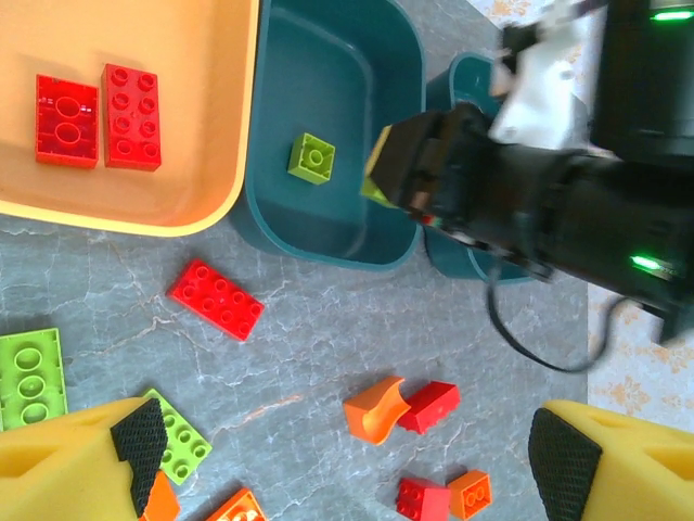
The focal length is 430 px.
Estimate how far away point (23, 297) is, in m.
0.254
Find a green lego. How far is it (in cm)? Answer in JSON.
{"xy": [187, 450], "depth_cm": 29.3}
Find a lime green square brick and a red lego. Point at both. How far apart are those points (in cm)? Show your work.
Lime green square brick: at (311, 160), depth ≈ 36.0 cm
Red lego: at (210, 295), depth ≈ 30.3 cm
Offset across the image ≈ 12.9 cm
Depth offset = 36.0 - 30.3 = 5.7 cm
Straight-line distance = √(offset across the image² + depth offset²) = √(12.9² + 5.7²) = 14.1 cm
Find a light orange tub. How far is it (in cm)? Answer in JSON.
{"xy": [198, 43], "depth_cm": 32.8}
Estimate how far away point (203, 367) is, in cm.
31.4
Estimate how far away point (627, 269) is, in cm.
16.7
